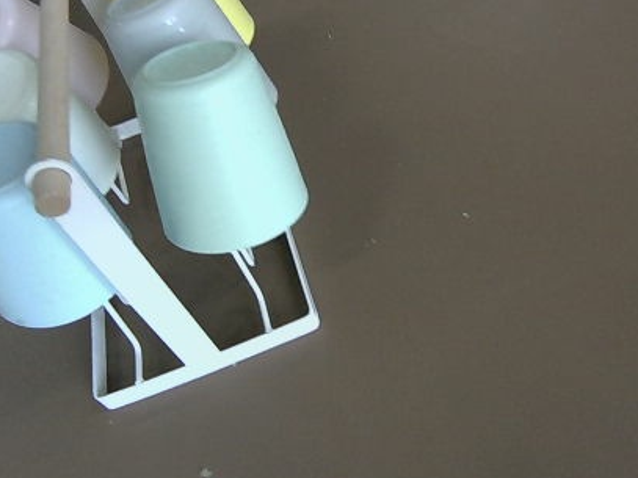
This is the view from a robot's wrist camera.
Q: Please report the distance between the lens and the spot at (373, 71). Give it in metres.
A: 0.531
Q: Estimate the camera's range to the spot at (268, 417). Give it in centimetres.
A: 39.5
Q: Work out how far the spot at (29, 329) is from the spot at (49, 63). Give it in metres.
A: 0.212
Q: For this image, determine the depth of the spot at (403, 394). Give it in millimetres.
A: 380
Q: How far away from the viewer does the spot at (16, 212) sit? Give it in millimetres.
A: 311
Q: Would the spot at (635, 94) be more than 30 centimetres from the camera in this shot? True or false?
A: true
